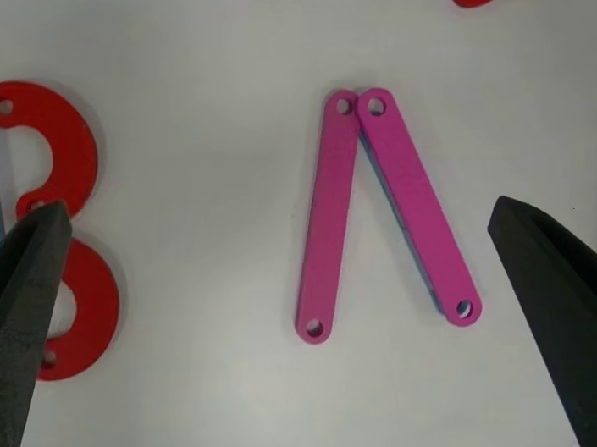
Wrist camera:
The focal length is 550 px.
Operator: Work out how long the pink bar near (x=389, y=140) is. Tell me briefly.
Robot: It's 132 millimeters long.
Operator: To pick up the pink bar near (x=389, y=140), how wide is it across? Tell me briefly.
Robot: Looks like 22 millimeters.
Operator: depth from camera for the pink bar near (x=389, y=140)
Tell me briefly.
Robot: 278 millimeters, roughly.
